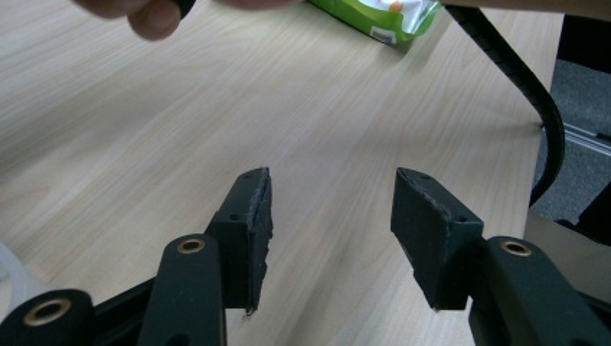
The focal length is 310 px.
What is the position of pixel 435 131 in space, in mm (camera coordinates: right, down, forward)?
(89, -28, 212)

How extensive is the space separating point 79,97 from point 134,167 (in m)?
0.082

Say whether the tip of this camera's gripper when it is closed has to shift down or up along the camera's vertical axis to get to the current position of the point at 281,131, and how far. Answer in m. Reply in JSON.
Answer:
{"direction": "up", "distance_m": 0.035}

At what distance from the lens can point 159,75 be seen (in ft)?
0.767

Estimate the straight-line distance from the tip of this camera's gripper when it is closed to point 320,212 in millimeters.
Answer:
61

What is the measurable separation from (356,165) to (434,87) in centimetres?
10.3

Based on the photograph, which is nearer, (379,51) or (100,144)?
(100,144)

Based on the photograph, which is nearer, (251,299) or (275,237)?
(251,299)

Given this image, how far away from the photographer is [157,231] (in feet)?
0.531

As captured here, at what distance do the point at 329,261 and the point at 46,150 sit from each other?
0.596ft

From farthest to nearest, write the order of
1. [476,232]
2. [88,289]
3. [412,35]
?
1. [412,35]
2. [88,289]
3. [476,232]

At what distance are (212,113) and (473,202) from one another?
0.571 ft

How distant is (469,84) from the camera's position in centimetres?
24.4

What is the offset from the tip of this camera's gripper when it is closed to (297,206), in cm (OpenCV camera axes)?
(-1.4, 1.1, 6.1)

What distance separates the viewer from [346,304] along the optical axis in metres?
0.145

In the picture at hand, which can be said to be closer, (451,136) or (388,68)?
(451,136)

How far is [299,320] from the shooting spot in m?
0.140

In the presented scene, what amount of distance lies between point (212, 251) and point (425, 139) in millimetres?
178

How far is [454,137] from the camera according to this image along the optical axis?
210 millimetres

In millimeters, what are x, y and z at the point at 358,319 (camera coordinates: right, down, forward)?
(24, 66, 142)

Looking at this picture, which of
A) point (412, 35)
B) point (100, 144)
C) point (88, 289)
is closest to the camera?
point (88, 289)

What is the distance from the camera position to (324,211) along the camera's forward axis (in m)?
0.173

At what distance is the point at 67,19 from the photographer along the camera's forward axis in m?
0.272

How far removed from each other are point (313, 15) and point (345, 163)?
6.91 inches

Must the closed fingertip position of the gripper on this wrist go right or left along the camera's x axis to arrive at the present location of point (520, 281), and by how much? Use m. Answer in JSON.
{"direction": "right", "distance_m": 0.031}

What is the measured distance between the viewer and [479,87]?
0.796 ft

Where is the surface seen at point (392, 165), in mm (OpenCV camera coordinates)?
(54, -5, 194)
